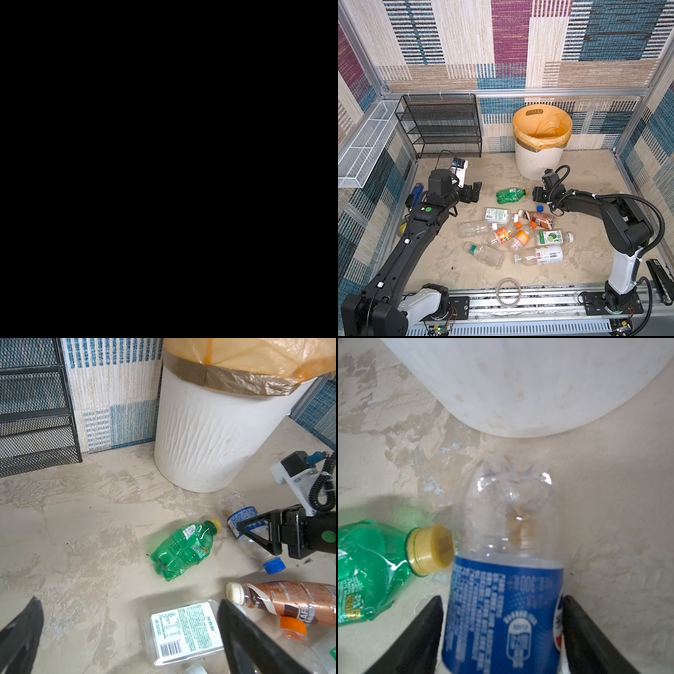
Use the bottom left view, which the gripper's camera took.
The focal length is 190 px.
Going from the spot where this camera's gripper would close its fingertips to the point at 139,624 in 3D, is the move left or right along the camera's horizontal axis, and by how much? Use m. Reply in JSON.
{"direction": "left", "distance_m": 0.028}

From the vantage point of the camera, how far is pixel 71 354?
329mm

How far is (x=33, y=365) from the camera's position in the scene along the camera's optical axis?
30.0 cm

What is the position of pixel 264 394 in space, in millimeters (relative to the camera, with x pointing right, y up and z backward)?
(122, 136, -271)

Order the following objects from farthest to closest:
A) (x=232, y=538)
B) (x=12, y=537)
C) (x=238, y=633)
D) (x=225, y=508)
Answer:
(x=225, y=508)
(x=232, y=538)
(x=12, y=537)
(x=238, y=633)

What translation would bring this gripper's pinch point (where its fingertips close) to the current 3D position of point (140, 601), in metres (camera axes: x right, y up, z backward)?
(-0.030, -0.104, -0.230)

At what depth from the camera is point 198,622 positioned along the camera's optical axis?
293 mm

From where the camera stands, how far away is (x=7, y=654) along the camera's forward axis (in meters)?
0.058

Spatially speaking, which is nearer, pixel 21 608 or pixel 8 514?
pixel 21 608

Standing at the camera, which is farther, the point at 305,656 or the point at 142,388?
the point at 142,388

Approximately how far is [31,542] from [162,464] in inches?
13.01

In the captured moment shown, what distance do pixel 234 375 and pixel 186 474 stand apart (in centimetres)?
20.2

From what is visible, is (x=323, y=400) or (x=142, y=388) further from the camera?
(x=323, y=400)

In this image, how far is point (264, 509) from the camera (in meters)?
0.498

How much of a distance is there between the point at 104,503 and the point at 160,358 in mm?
335

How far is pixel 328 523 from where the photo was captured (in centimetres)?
29.4

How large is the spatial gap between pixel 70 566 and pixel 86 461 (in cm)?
25.9

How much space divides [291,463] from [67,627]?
0.417 m

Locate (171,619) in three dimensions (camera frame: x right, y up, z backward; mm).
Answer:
(2, -154, -285)

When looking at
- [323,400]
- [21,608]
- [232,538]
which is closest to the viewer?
[21,608]

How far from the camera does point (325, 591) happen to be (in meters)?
0.349

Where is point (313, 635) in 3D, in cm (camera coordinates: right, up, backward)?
(23.2, -19.7, -37.1)

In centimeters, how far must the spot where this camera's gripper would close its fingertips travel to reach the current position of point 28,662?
4.7

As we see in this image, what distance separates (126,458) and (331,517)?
0.404m

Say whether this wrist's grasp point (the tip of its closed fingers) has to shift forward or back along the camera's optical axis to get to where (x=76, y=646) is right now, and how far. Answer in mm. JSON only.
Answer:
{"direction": "forward", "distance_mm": 174}

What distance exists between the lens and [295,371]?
0.843 ft

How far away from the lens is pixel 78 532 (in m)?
0.358
